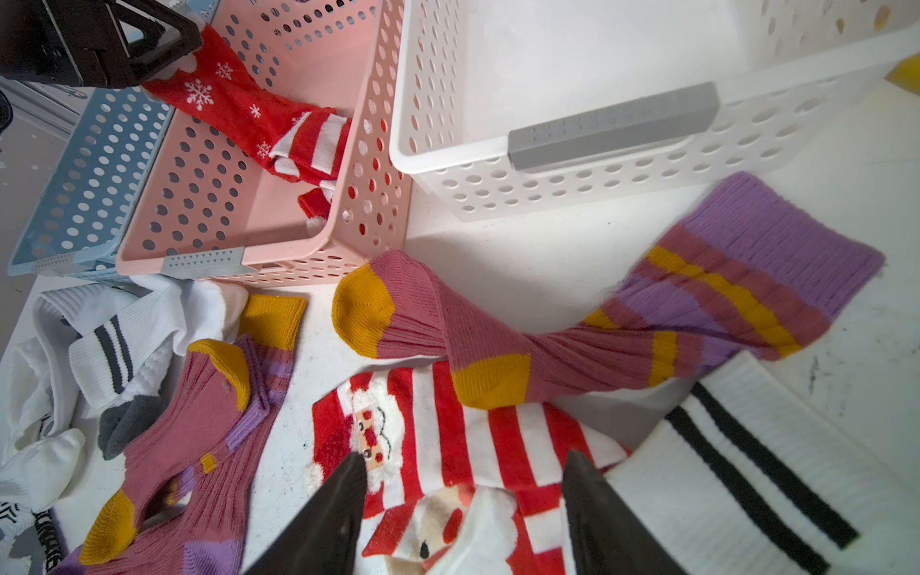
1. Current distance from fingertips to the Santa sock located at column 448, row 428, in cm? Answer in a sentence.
Measured at the fingertips, my distance to the Santa sock located at column 448, row 428 is 9.6 cm.
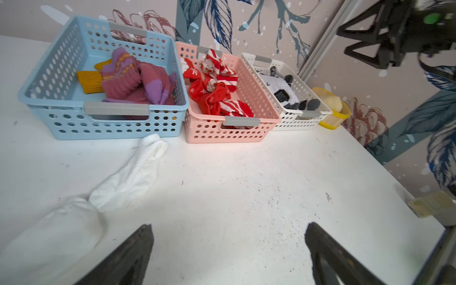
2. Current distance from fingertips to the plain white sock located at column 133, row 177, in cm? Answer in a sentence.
Measured at the fingertips, my distance to the plain white sock located at column 133, row 177 is 20.0 cm.
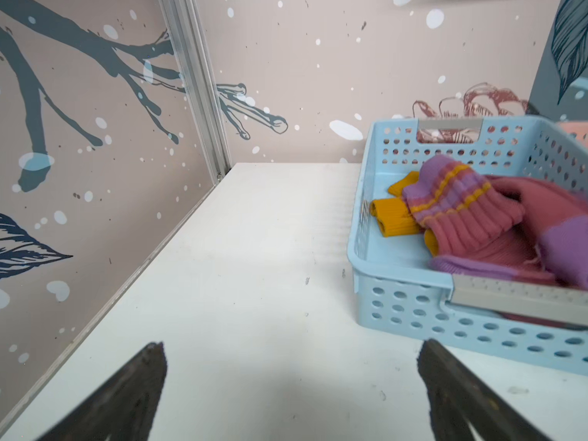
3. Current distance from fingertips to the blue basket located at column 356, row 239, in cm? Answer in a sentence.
Measured at the fingertips, my distance to the blue basket located at column 356, row 239 is 11.6 cm.
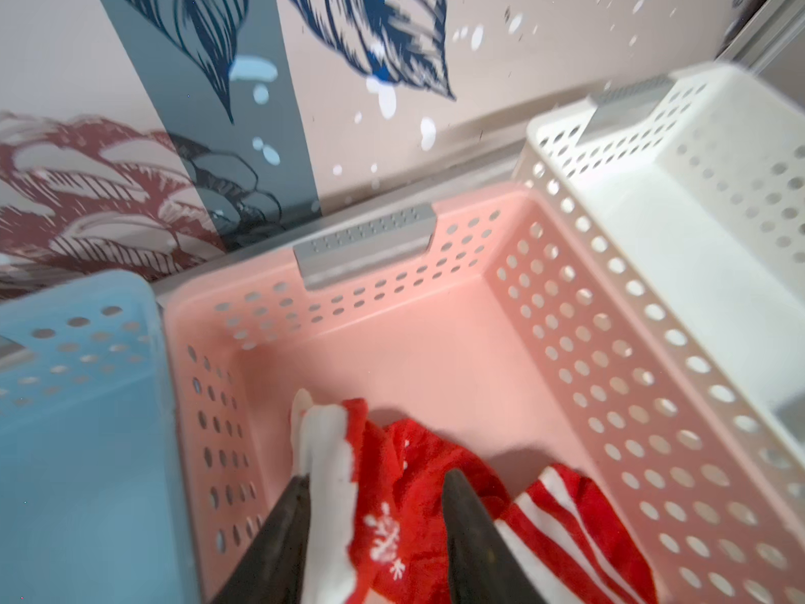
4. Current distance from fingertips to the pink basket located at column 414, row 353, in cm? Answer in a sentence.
Measured at the fingertips, my distance to the pink basket located at column 414, row 353 is 14.3 cm.
